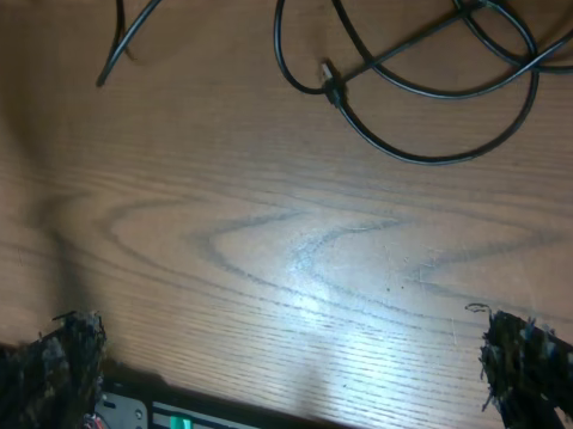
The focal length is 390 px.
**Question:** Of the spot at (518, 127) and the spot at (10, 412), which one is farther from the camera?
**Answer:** the spot at (518, 127)

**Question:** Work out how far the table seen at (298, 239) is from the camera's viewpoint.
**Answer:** 13.4 inches

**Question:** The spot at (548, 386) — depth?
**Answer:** 2.9 inches

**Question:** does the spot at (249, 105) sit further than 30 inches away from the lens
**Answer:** nope

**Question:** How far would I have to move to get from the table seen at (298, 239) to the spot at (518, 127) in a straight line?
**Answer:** 7.4 inches

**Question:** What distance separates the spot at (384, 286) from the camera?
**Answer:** 12.9 inches

